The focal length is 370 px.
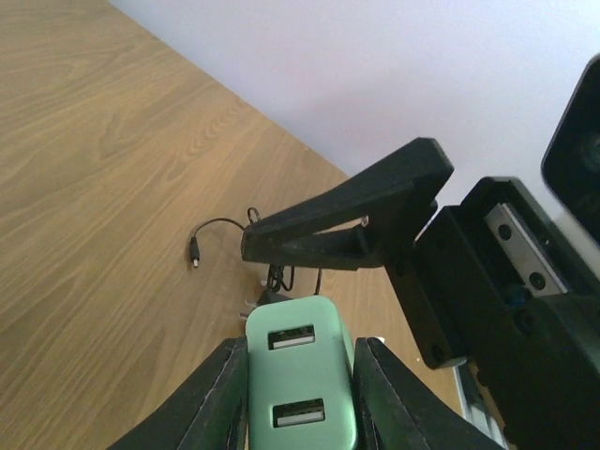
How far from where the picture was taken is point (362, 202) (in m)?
0.125

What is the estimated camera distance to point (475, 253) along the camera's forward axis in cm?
13.4

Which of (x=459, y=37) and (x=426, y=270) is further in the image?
(x=459, y=37)

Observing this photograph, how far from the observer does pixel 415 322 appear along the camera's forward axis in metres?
0.157

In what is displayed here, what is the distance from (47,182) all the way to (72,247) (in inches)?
2.59

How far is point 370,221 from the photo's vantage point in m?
0.159

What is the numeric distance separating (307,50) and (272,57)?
5.9cm

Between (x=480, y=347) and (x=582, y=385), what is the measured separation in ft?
0.122

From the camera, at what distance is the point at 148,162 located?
14.79 inches

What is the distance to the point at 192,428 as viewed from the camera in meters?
0.057

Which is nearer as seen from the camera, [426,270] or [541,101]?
[426,270]

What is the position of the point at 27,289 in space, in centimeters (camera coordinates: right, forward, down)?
(-17.2, 23.0, 3.8)

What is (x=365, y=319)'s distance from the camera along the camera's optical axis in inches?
16.43

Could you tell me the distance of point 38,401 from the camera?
0.198 metres

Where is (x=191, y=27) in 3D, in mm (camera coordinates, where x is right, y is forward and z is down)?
(-177, 604, -333)

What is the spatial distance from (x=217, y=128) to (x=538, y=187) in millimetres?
577

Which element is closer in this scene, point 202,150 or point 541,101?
point 202,150

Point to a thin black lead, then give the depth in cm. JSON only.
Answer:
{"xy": [194, 250], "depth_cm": 32.7}

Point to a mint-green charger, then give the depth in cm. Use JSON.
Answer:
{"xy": [300, 383], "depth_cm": 8.7}
